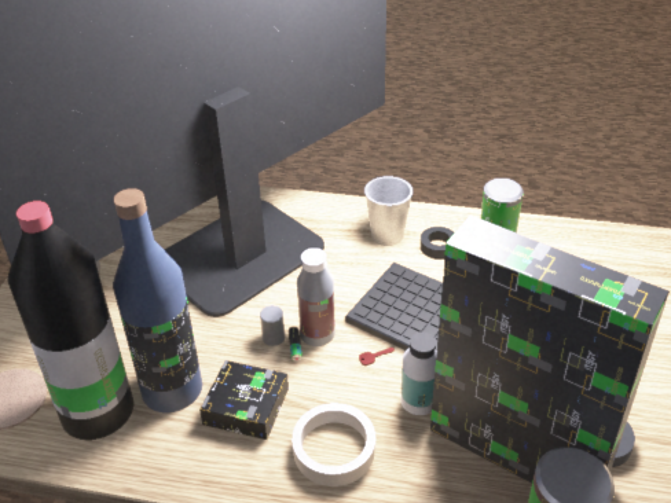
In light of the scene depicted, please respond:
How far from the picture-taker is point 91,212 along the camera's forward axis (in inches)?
37.42

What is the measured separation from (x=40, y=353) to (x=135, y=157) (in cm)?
25.4

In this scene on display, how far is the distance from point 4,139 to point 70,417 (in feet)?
1.069

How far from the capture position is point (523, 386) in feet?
2.668

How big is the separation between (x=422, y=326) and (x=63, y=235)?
0.476 metres

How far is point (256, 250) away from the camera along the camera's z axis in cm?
116.5

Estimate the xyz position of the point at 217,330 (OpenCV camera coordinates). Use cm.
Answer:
(-15.8, 10.6, 108.0)

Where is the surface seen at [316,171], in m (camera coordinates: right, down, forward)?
(-0.066, -0.283, 2.787)

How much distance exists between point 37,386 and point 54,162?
303mm

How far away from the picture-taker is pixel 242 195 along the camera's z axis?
3.564ft

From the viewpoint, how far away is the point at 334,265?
3.842ft

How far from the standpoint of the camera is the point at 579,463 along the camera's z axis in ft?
2.585

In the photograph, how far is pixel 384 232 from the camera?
1.181m

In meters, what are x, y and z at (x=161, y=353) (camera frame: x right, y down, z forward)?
(-0.197, 0.116, 0.911)

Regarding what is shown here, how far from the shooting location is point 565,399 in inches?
31.01

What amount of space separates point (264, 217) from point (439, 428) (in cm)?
46.1

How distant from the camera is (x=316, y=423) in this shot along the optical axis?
956 millimetres
